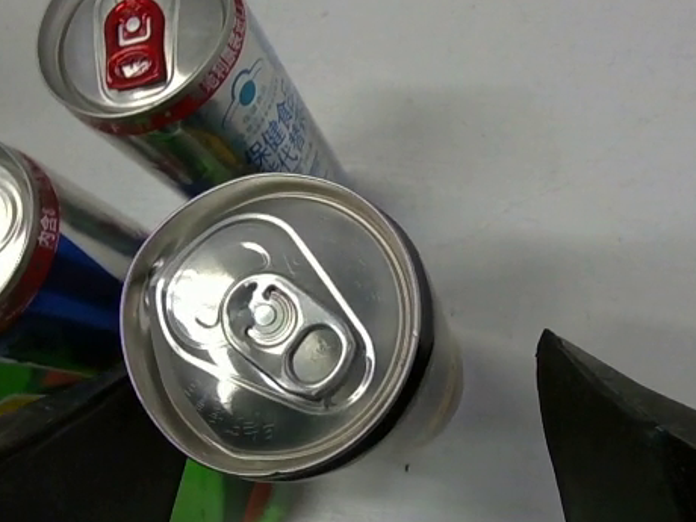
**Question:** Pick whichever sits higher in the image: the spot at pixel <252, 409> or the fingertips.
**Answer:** the fingertips

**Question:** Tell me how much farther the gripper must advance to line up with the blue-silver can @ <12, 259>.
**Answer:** ~0.2 inches

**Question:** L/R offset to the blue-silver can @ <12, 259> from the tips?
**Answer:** left by 3.1 inches

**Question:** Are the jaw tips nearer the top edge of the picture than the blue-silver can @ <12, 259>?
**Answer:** no

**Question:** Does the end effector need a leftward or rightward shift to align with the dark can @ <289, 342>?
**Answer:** left

